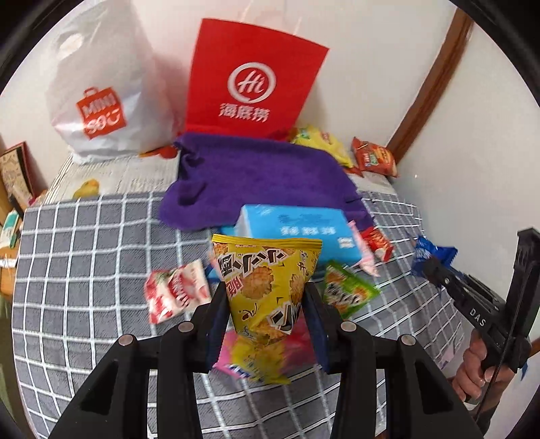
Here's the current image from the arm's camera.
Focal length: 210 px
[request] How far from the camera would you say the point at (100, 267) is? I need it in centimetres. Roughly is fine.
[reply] 20 centimetres
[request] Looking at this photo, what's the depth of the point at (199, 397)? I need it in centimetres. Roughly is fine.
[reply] 16 centimetres
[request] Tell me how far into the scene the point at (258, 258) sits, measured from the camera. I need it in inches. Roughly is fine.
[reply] 4 inches
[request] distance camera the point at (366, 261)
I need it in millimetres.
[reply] 314 millimetres
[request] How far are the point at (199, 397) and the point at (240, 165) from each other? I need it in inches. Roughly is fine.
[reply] 15 inches
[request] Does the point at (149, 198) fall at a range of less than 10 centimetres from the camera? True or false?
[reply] false
